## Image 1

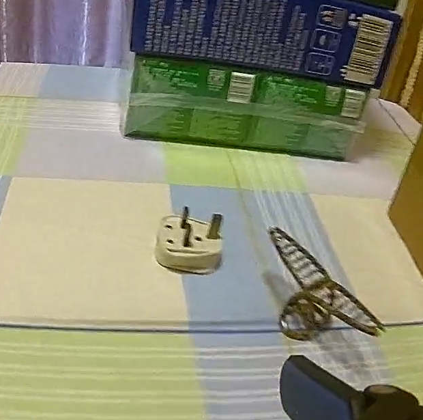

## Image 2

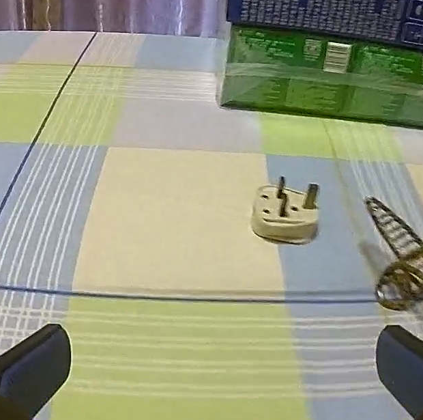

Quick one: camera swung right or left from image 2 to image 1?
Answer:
Right
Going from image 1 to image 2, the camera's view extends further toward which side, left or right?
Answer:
Left
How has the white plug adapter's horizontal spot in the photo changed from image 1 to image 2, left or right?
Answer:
Right
